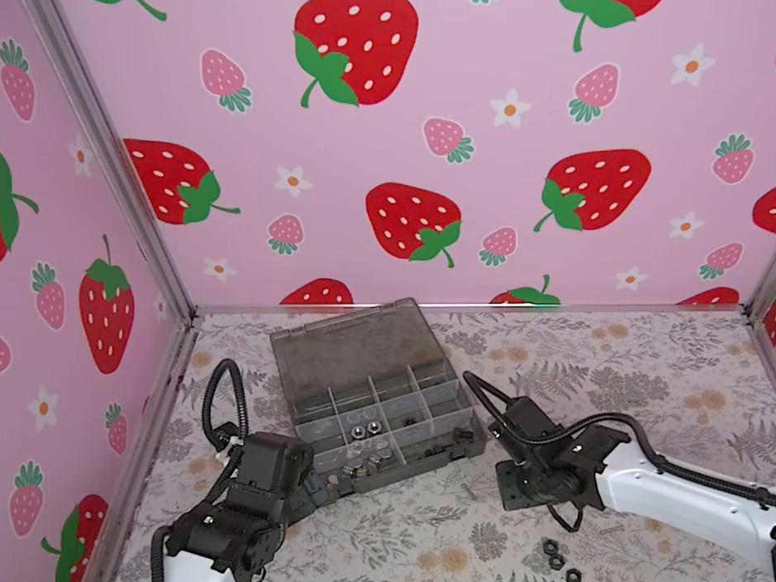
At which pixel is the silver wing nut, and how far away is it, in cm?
(356, 471), 98.2 cm
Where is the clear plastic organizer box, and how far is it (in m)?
(379, 399), 1.022 m
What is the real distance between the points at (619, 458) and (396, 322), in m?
0.693
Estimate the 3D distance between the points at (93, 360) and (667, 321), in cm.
104.8
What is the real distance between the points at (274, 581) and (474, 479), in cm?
34.6
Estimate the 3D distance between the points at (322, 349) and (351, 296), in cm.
14.4
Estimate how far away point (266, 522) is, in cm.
60.2
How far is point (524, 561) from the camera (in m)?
0.903
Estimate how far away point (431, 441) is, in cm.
103.4
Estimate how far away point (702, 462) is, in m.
1.009
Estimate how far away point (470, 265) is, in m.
1.193
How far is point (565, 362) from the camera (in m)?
1.154
